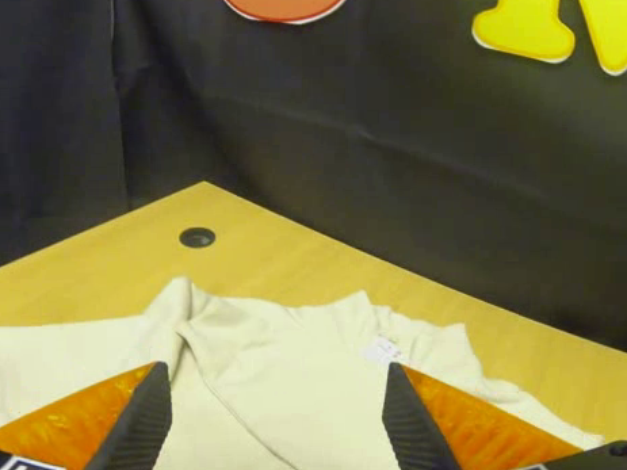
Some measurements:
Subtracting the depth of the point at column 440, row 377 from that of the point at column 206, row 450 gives -10.4 cm.
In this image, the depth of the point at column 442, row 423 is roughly 10.9 cm.
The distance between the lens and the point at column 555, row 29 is 36.8 cm.
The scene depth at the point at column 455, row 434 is 10.2 cm.
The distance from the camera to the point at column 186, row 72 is 72.2 cm.
